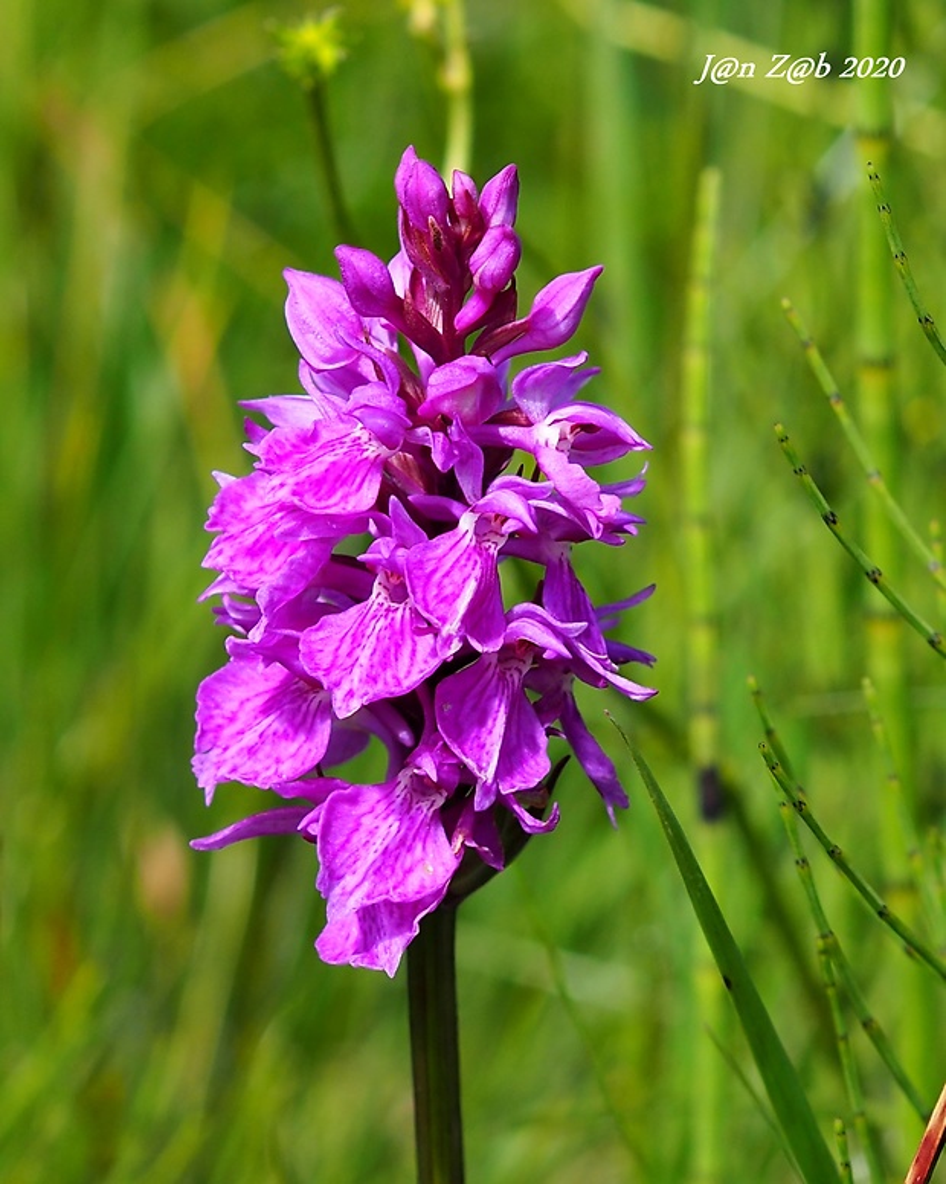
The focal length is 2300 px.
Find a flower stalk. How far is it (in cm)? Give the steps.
Pixel: (435, 1050)
Endpoints: (432, 913), (438, 1181)
Size in the image = √((438 - 432)² + (1181 - 913)²) = 268 px
Physical size ≈ 2.5 cm
Distance from the camera = focal length · physical size / size in the image = 2300 · 2.5 / 268 = 21.5 cm
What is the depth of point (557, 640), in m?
0.206
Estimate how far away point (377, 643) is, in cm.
20.4
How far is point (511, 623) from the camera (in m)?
0.208
